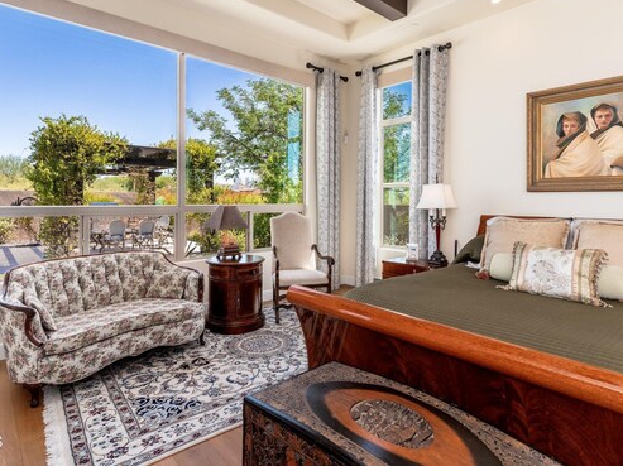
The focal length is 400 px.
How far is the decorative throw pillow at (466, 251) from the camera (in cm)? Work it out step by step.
Edges: (451, 262), (484, 236)
Actual span ≈ 35.7 cm
Apparent span = √((484 − 451)² + (262 − 236)²) = 42 px
Distance = focal length × actual span ÷ apparent span = 400 × 35.7 ÷ 42 = 340.0 cm
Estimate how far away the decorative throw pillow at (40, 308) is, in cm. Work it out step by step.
Edges: (25, 290), (55, 330)
Actual span ≈ 30.8 cm
Apparent span = √((55 − 25)² + (330 − 290)²) = 50 px
Distance = focal length × actual span ÷ apparent span = 400 × 30.8 ÷ 50 = 246.4 cm
